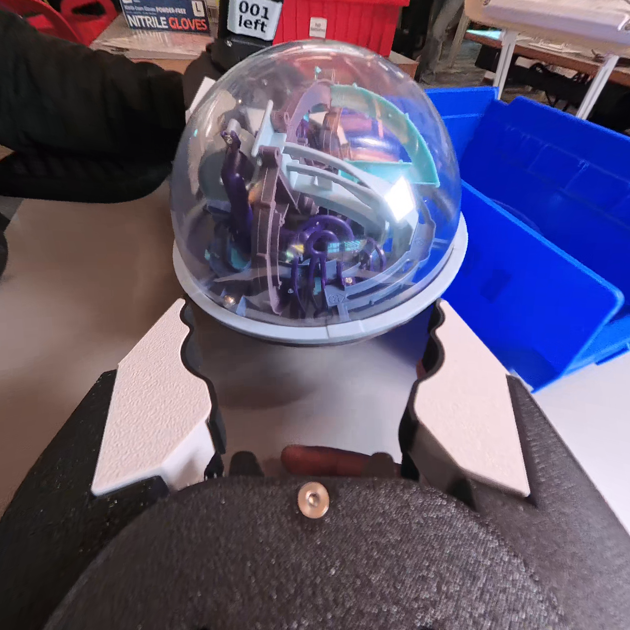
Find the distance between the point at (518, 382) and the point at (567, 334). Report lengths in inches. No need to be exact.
around 3 inches
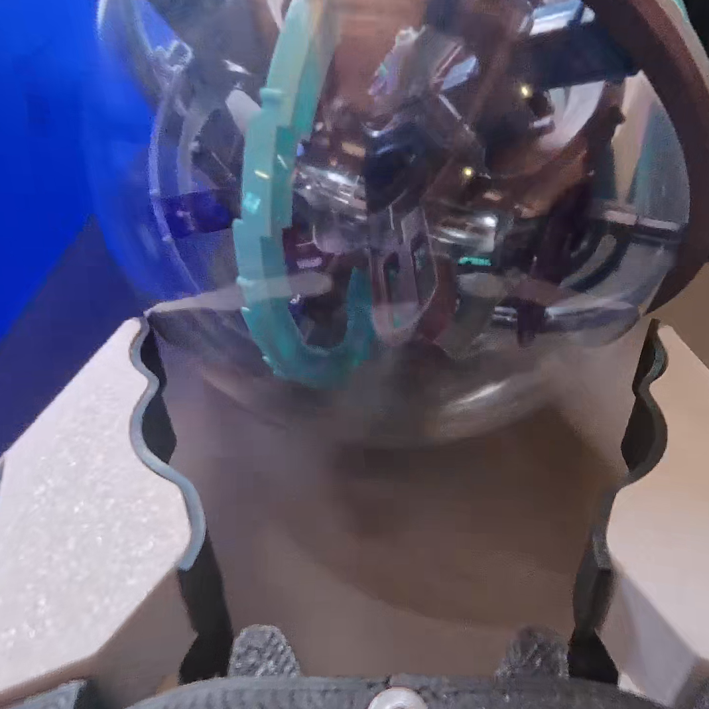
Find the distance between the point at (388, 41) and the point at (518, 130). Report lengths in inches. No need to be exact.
around 1 inch
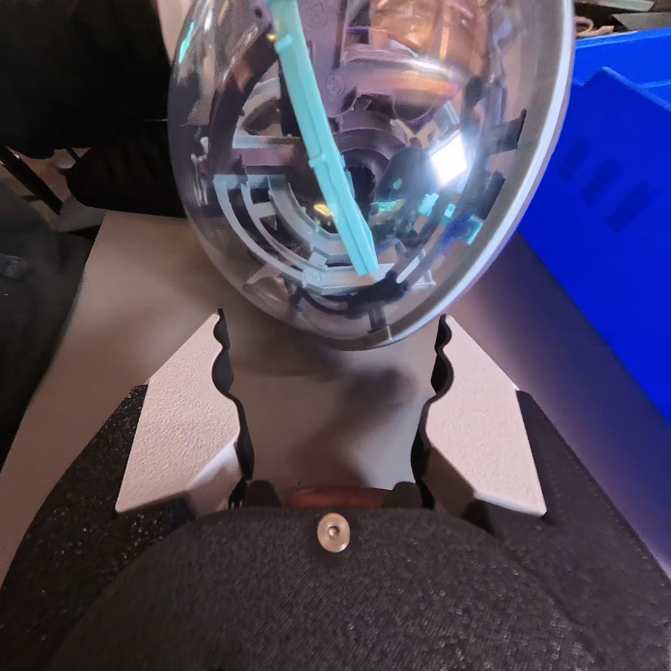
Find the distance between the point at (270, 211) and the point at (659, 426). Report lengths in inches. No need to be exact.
around 9 inches
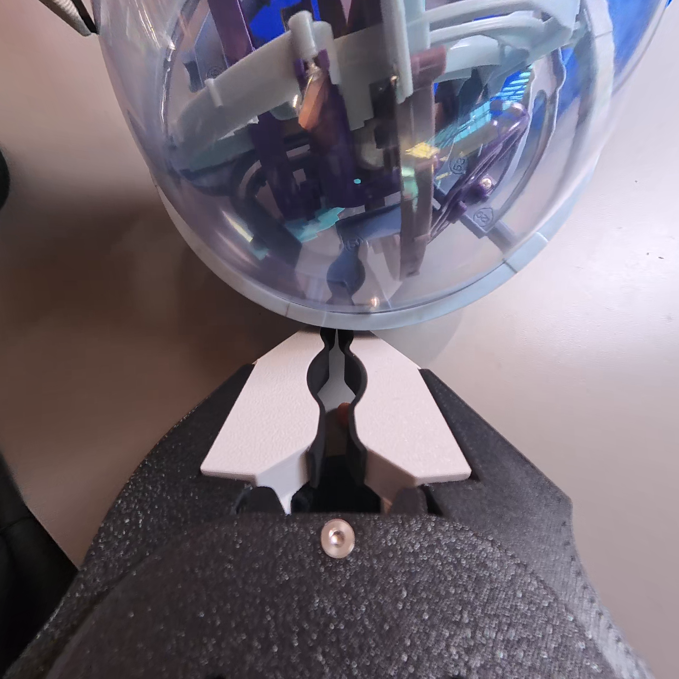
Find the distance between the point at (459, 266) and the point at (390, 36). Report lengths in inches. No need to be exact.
around 2 inches
